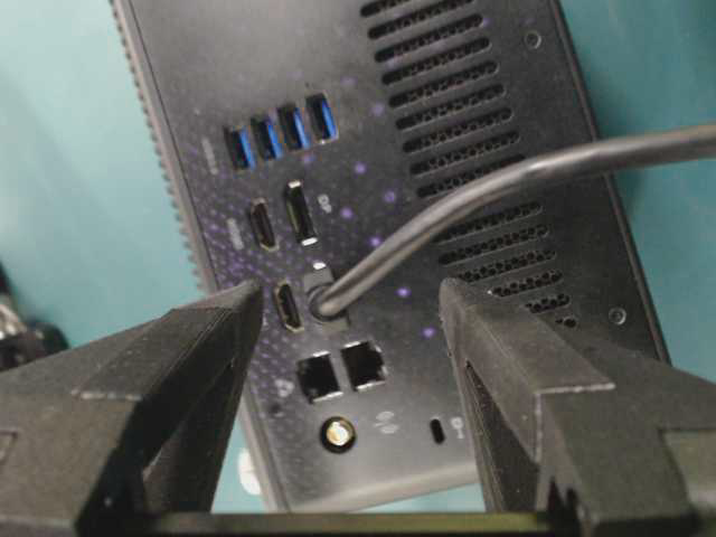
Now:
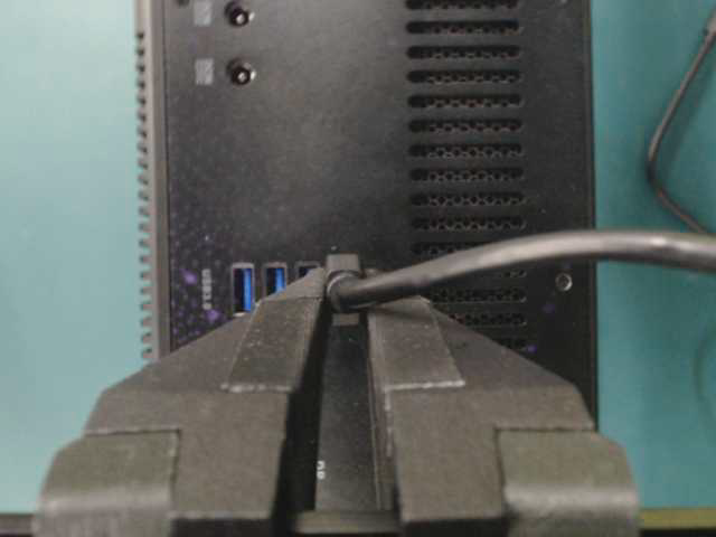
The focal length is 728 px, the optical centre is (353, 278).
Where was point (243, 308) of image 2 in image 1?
[246, 163]
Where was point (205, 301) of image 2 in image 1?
[211, 166]
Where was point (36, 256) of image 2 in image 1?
[156, 230]
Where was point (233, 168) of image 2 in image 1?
[200, 42]
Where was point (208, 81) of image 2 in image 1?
out of view
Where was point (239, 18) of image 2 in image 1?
out of view
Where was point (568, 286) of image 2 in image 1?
[539, 41]
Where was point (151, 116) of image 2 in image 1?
[125, 23]
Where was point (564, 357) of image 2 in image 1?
[555, 113]
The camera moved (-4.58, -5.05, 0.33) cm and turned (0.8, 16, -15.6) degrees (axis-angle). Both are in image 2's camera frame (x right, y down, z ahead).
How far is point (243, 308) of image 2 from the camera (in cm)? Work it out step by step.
In image 1: (246, 163)
Lens distortion: small
Corrected for the turn = (246, 163) rotated by (-0.8, -16, 15.6) degrees = (65, 109)
Parallax in y = 109 - 308 = -199 px
Pixels from centre = 109 - 278 = -169 px
Depth = (focal length * move down - pixels from centre * move ahead) / parallax = (728 * (-5.05) - (-169) * 0.33) / (-199) = (-3676.4 - (-55.77)) / (-199) = -3620.63 / (-199) = 18.2 cm
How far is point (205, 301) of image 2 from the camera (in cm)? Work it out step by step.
In image 1: (211, 166)
Lens distortion: small
Corrected for the turn = (211, 166) rotated by (-0.8, -16, 15.6) degrees = (24, 100)
Parallax in y = 100 - 301 = -201 px
Pixels from centre = 100 - 278 = -178 px
Depth = (focal length * move down - pixels from centre * move ahead) / parallax = (728 * (-5.05) - (-178) * 0.33) / (-201) = (-3676.4 - (-58.74)) / (-201) = -3617.66 / (-201) = 18.0 cm
